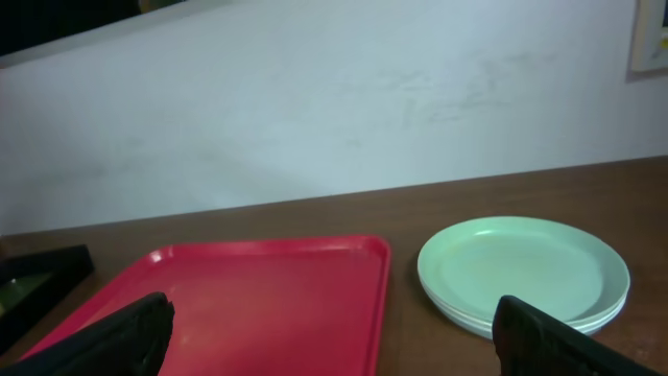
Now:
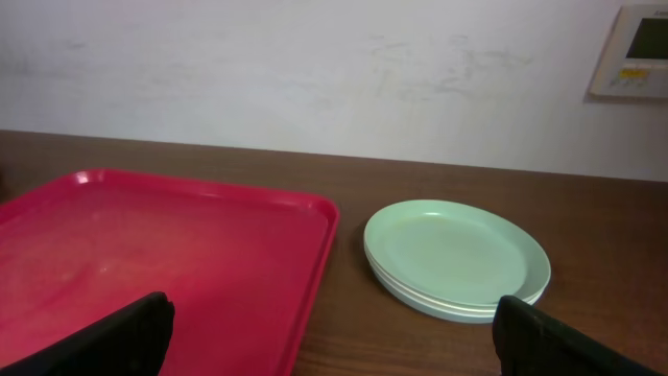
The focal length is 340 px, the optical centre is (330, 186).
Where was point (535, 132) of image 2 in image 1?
[580, 124]
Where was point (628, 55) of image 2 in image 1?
[664, 24]
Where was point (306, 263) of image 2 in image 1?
[366, 305]
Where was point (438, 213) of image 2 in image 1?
[492, 231]
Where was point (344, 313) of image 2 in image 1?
[413, 352]
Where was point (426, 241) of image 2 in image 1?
[484, 263]
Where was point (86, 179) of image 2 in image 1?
[159, 257]
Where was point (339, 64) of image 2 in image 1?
[363, 105]
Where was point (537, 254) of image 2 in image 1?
[610, 257]
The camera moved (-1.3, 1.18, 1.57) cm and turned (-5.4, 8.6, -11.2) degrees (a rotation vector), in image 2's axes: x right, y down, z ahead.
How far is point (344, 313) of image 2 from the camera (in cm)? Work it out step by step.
In image 1: (413, 352)
Lens distortion: small
Without the rotation = (413, 352) rotated by (5.4, -8.6, 11.2) degrees = (330, 319)
Parallax in x = 330 - 344 = -14 px
Pixels from centre = 330 - 330 = 0 px
Depth = (focal length * move right - pixels from centre * move ahead) / parallax = (340 * (-1.3) - 0 * 1.57) / (-14) = (-442 - 0) / (-14) = -442 / (-14) = 31.6 cm
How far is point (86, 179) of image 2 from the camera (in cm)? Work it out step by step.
In image 1: (159, 257)
Lens distortion: small
Without the rotation = (159, 257) rotated by (5.4, -8.6, 11.2) degrees = (83, 187)
Parallax in y = 187 - 179 = 8 px, too small to triangulate
Depth ≈ 50.2 cm
